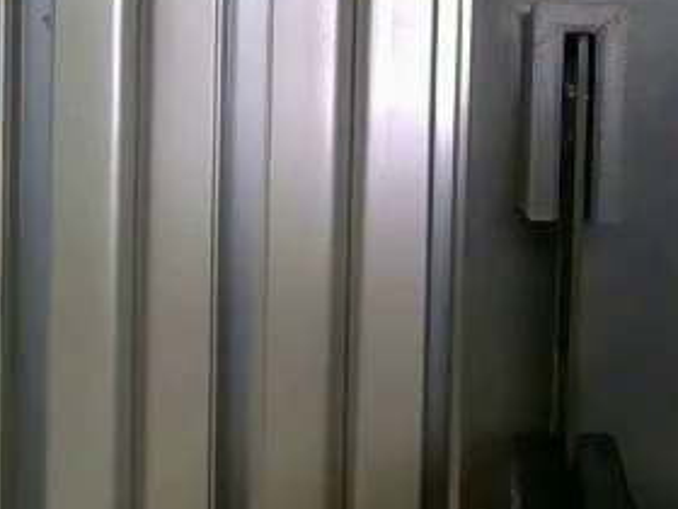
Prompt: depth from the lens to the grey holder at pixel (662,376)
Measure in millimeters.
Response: Approx. 170 mm.

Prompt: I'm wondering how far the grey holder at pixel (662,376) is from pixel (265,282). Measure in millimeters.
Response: Approx. 76 mm.

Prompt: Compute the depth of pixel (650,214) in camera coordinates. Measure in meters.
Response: Approx. 0.167 m.

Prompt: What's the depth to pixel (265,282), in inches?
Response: Approx. 7.4 in.

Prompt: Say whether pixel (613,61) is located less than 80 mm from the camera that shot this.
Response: Nope.

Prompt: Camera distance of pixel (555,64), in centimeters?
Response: Approx. 14.6 cm.

